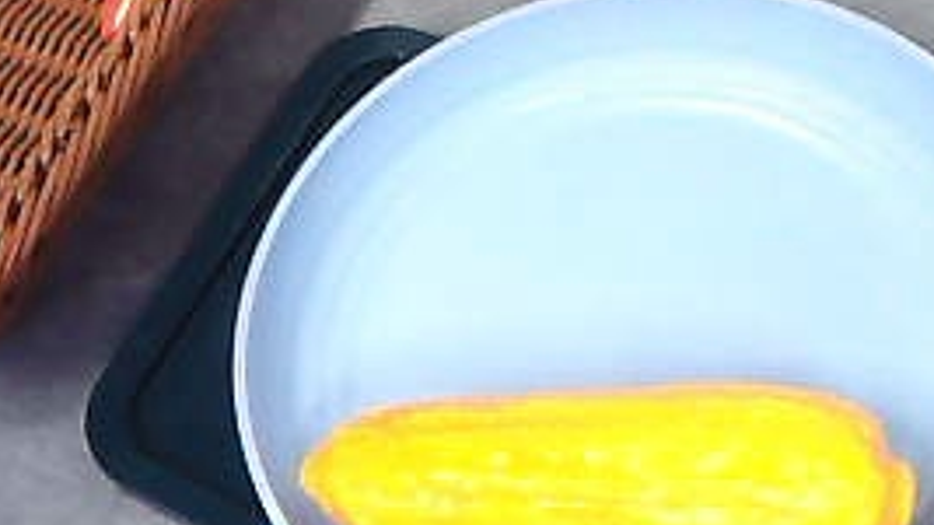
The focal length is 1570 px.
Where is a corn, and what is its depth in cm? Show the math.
Position in the image: (718, 484)
Edge pixels: (306, 461), (914, 495)
Size in the image = √((914 - 306)² + (495 - 461)²) = 609 px
Physical size ≈ 13.7 cm
Distance from the camera = focal length · physical size / size in the image = 1570 · 13.7 / 609 = 35.3 cm
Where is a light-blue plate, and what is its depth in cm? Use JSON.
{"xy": [641, 183], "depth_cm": 42.6}
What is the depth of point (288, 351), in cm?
41.2
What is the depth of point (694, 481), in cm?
34.4
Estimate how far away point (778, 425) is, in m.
0.343
